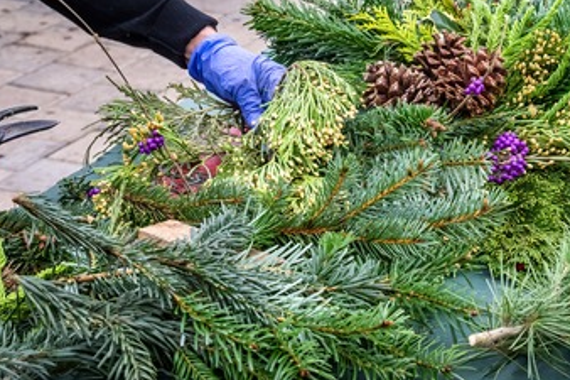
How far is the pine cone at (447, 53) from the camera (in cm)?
184.3
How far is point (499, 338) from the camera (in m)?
1.37
